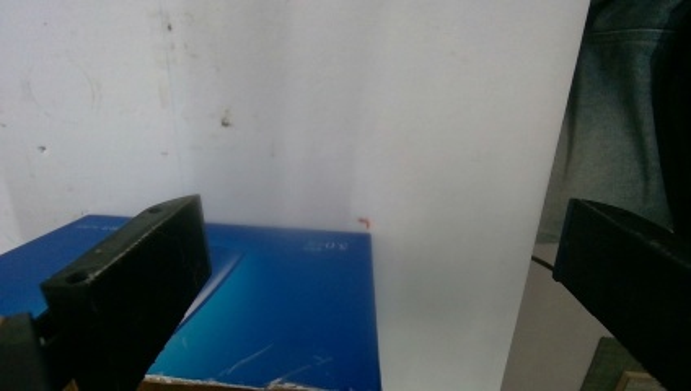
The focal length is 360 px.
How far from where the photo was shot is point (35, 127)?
28.0cm

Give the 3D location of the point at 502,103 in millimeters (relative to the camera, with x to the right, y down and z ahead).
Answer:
(117, -69, 263)

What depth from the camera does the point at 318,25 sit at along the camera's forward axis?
0.819 feet

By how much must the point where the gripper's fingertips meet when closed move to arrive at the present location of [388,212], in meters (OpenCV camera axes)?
(0.026, 0.006, 0.180)

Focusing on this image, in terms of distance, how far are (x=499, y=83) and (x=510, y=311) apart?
0.202 meters

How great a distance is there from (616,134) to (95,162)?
1.595 ft

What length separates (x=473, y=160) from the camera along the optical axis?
0.277 meters

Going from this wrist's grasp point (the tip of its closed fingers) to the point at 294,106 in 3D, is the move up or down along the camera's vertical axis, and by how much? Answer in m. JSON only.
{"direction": "up", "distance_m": 0.075}

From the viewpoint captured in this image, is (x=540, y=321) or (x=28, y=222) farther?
(x=540, y=321)

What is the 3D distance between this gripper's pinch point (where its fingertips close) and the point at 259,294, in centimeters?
12.2

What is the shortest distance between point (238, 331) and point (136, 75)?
0.209 metres

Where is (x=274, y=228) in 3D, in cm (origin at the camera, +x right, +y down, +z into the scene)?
(-6.0, 2.8, 29.7)

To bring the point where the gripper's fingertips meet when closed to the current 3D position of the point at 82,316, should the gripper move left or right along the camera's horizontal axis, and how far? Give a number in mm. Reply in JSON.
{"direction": "left", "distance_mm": 53}

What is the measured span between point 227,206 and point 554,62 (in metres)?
0.274

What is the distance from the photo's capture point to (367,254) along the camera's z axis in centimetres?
26.3

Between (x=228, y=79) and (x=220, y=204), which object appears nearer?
(x=228, y=79)

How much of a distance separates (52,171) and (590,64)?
0.519 meters

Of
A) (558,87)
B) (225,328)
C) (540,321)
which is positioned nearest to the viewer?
(225,328)

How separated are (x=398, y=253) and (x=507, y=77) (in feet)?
0.530

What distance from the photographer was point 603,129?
360 millimetres

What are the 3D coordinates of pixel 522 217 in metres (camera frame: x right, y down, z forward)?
(0.145, 0.018, 0.291)

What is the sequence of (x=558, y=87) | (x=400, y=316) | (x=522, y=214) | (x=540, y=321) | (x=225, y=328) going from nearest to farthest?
(x=225, y=328) → (x=558, y=87) → (x=522, y=214) → (x=400, y=316) → (x=540, y=321)

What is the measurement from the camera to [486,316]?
0.323m

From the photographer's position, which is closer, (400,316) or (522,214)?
(522,214)

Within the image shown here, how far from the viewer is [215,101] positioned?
26.9 cm

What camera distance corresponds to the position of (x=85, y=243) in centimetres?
25.3

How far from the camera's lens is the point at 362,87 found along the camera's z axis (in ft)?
0.860
